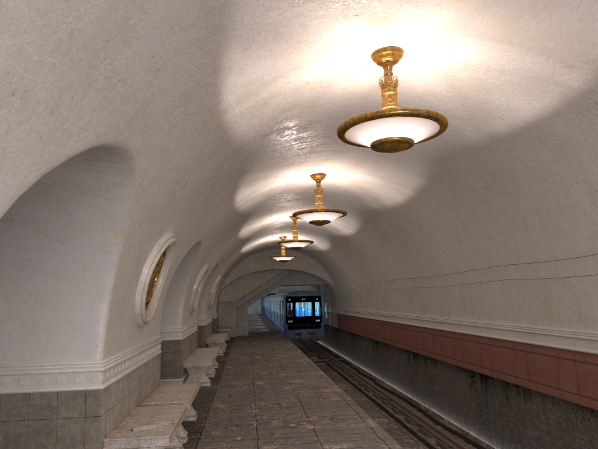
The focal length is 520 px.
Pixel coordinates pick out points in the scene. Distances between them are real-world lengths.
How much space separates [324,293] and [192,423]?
21153mm

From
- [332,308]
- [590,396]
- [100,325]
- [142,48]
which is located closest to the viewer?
[142,48]

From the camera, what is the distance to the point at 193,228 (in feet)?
26.5

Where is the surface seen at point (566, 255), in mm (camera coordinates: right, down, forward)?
(3393, 396, 6562)

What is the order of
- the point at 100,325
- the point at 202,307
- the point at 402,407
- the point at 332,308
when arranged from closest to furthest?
the point at 100,325 → the point at 402,407 → the point at 202,307 → the point at 332,308

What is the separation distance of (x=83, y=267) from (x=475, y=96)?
4.31 meters

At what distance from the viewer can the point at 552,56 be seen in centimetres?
443

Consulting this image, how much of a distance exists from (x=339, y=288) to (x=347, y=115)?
16.9 metres

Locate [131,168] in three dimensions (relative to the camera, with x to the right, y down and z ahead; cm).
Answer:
(-133, -45, 410)

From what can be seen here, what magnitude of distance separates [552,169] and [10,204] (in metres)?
5.45

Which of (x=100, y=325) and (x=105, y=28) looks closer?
(x=105, y=28)

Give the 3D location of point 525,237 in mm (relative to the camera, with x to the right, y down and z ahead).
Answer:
(3176, 176, 7251)

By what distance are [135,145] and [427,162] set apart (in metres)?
5.01

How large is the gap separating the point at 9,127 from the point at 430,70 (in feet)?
13.3

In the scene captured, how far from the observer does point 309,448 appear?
611 centimetres

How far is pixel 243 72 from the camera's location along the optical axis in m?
4.29

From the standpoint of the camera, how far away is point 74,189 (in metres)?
4.33

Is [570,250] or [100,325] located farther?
[570,250]

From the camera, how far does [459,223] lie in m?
8.83

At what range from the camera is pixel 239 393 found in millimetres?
9844

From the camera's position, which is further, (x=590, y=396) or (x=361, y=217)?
(x=361, y=217)

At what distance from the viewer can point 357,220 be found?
13033mm

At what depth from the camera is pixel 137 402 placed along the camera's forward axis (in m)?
6.36
